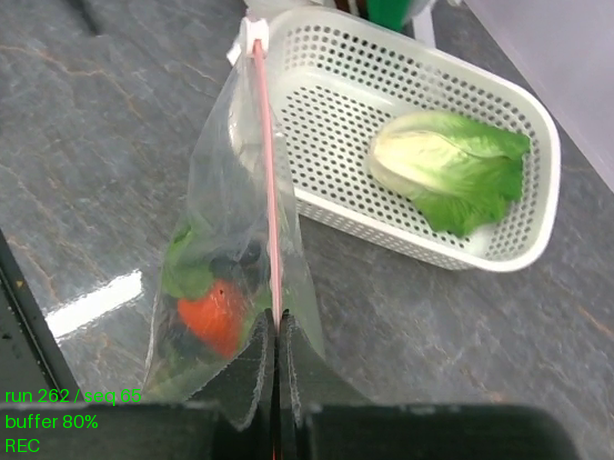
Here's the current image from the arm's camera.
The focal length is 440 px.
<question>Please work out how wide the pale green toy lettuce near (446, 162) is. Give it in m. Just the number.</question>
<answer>0.125</answer>
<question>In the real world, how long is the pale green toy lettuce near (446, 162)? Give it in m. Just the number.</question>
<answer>0.178</answer>
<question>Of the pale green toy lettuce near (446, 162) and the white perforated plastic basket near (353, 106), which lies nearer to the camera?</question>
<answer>pale green toy lettuce</answer>
